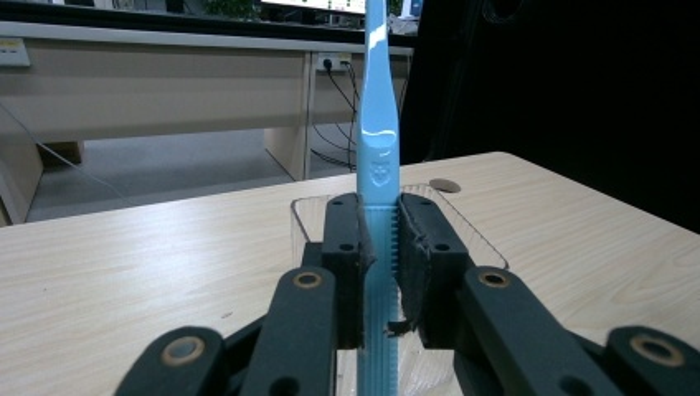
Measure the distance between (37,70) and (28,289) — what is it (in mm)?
1419

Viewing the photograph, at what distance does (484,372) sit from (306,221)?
7.58 inches

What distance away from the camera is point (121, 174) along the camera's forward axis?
199.7 cm

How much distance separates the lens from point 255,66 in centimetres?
165.0

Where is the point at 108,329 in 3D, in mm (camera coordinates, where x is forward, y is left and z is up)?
(272, 185, -100)

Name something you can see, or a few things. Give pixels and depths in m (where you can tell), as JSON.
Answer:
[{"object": "clear box", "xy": [463, 230]}, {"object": "toothbrush", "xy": [377, 131], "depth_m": 0.103}]

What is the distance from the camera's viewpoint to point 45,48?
1.268 meters

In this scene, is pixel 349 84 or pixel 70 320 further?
pixel 349 84

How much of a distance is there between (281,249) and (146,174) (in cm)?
198.6

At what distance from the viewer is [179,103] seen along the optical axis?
5.158ft

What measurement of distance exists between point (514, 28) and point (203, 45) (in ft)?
4.061

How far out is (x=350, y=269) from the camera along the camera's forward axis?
0.077m

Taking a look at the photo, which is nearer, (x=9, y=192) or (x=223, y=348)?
(x=223, y=348)

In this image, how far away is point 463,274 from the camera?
0.076 metres

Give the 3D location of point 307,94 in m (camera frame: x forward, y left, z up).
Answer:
(1.829, 0.216, 0.529)

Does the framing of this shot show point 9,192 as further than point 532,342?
Yes

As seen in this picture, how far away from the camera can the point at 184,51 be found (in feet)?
4.849

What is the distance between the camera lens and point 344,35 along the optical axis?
1.282 metres
